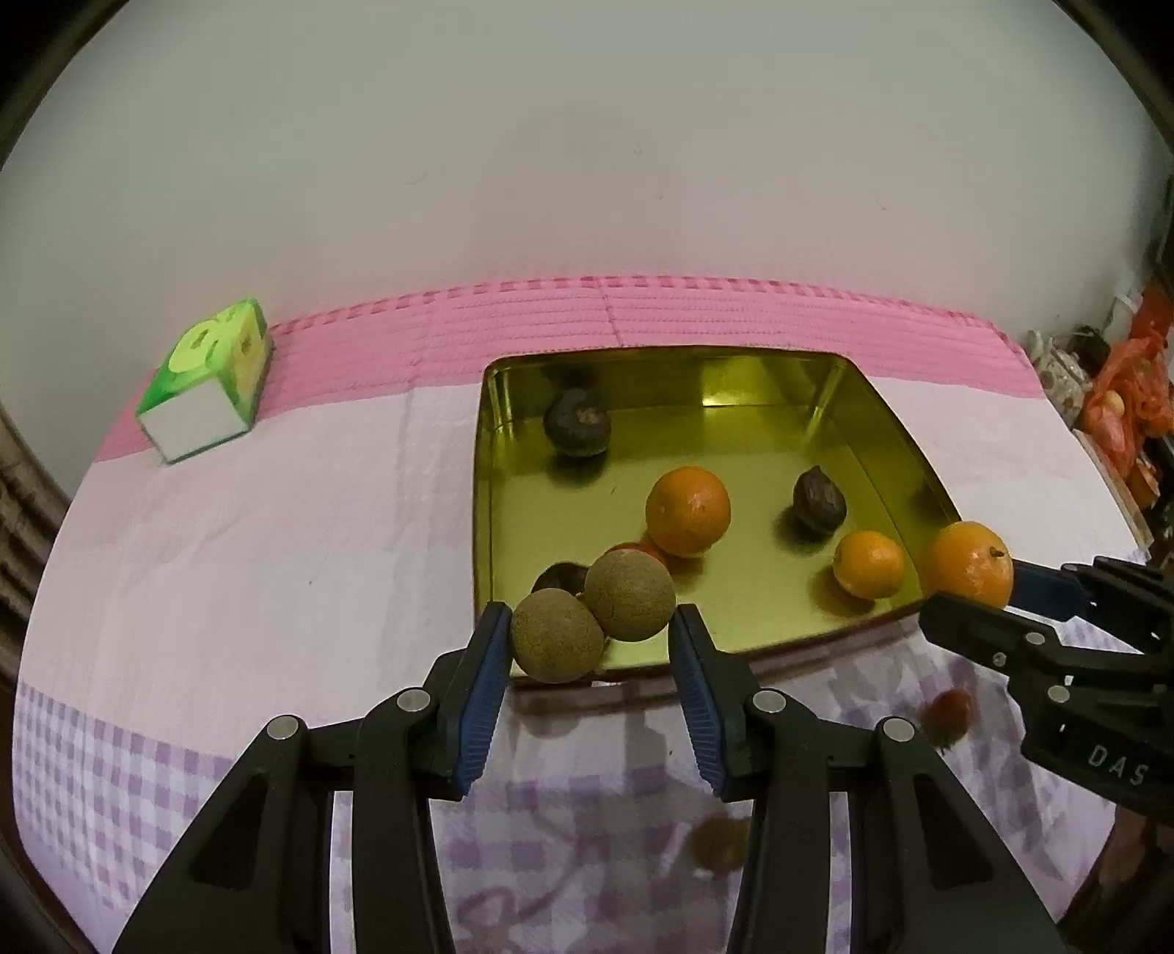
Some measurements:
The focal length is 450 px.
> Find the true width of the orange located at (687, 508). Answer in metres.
Looks like 0.039 metres.
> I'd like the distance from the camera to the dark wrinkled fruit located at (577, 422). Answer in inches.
The camera is 9.6 inches from the dark wrinkled fruit located at (577, 422).
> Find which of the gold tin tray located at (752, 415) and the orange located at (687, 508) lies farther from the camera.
I think the gold tin tray.
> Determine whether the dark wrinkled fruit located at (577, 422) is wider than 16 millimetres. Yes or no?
yes
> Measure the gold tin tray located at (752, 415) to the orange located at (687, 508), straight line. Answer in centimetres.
12.8 centimetres or so.
